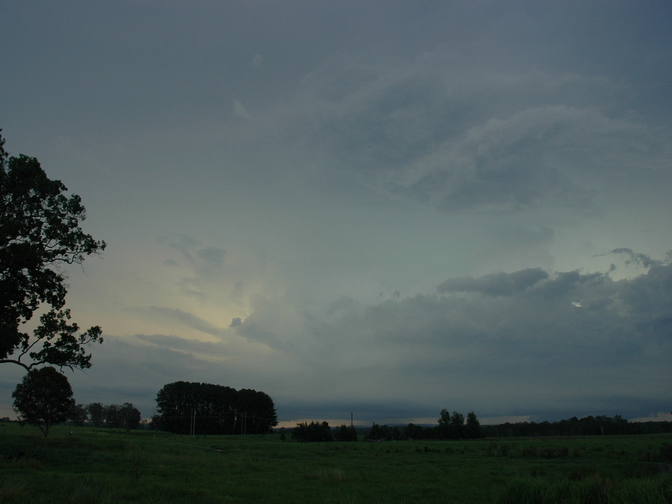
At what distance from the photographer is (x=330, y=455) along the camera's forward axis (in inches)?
1744

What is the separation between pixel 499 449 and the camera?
47.3 meters

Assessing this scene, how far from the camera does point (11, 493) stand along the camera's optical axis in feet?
38.1

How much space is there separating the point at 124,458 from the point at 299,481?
12.1 meters

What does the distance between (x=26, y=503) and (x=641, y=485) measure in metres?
16.1

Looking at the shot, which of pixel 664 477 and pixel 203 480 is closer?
pixel 664 477

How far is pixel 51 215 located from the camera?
2348 centimetres

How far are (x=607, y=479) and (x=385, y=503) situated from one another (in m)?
8.06

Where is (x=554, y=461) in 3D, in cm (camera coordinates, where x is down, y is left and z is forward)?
(1745, -1822, 3342)

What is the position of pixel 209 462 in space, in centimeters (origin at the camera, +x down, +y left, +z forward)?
(1417, 851, 2753)

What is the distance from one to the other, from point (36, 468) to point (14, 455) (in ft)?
11.9

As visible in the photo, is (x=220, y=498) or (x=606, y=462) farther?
(x=606, y=462)

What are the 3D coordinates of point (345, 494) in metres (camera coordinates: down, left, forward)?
(10.33, -0.41, 17.29)

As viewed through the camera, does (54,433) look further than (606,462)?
Yes

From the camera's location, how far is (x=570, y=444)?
56658mm

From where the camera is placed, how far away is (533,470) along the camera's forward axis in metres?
25.2

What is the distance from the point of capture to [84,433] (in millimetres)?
65244

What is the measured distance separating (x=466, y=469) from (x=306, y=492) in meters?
15.6

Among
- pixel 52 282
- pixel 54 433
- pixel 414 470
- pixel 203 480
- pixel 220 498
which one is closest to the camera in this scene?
pixel 220 498

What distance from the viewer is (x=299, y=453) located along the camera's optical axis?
4390 centimetres

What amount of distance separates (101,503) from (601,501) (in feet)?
44.4

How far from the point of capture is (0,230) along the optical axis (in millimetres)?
19730

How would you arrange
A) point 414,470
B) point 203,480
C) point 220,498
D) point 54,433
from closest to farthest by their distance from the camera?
point 220,498
point 203,480
point 414,470
point 54,433
